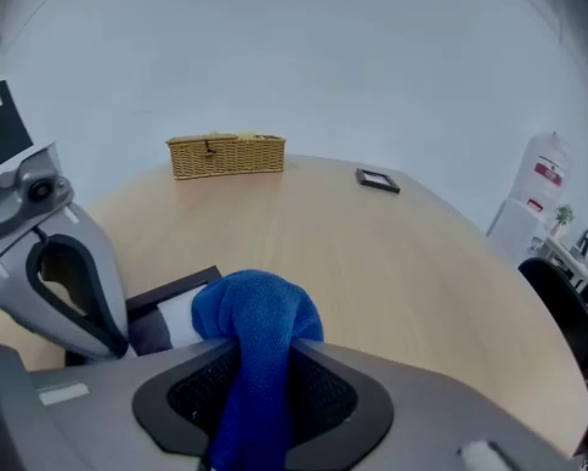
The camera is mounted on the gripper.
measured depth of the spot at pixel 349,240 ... 26.1 centimeters.
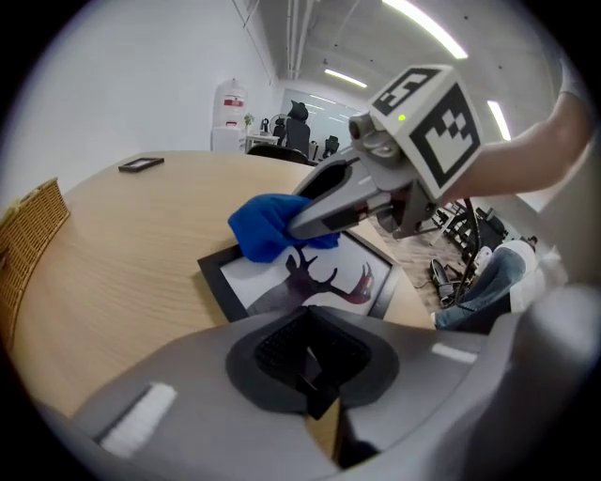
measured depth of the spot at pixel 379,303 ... 13.3 centimeters.
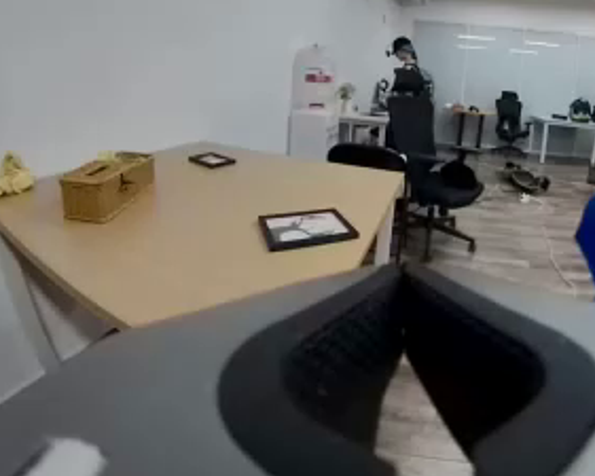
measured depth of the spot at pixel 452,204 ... 178.2 centimeters.
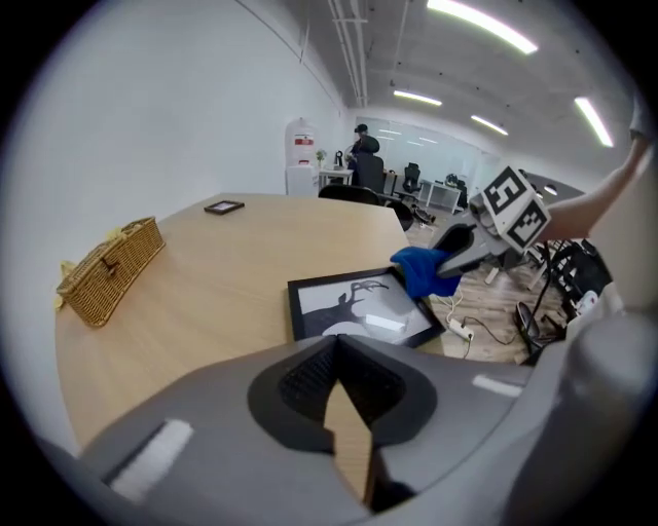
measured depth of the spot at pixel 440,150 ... 352.5 centimeters.
